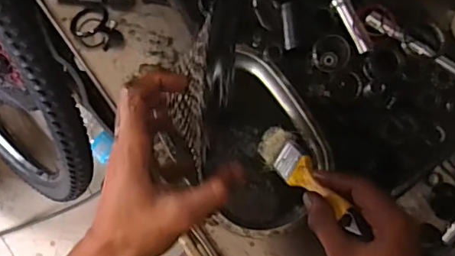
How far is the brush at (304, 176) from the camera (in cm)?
49.2
